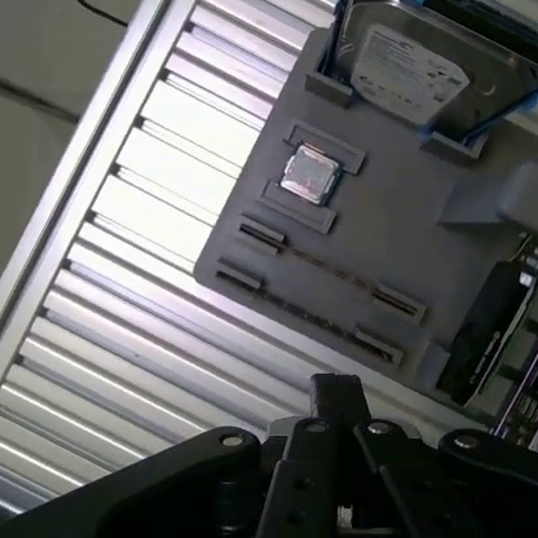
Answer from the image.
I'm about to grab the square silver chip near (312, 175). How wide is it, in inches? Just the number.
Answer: 1.4
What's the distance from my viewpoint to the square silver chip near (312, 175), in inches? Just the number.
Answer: 14.1
